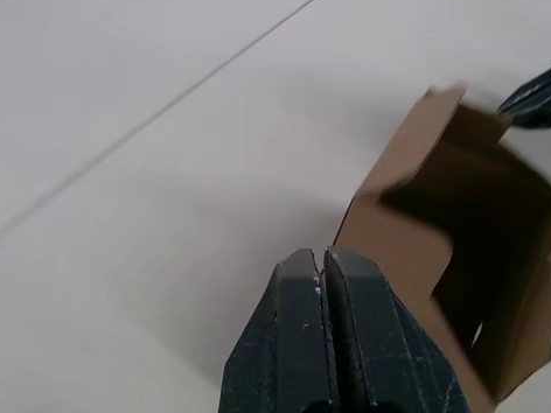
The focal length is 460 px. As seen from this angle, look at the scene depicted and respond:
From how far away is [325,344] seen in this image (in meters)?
0.063

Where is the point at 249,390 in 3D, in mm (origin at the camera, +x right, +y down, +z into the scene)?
(-3, 24, 60)

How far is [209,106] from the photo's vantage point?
0.283 m

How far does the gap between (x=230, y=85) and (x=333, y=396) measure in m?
0.259

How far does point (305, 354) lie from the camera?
61mm

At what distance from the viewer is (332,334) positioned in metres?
0.071

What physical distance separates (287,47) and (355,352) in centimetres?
28.8

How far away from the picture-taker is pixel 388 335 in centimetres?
6.4

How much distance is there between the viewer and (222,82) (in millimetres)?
296

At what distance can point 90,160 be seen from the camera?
0.253 meters

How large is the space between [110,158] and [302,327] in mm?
216

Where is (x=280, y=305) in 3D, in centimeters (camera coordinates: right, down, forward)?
(0.1, 1.5, 7.0)

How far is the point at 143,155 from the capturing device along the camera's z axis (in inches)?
10.14

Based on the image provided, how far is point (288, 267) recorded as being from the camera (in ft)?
0.268

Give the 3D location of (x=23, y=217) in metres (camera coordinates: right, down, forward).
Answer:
(-0.126, 0.006, 0.228)

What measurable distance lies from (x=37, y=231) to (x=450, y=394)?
21.6 cm
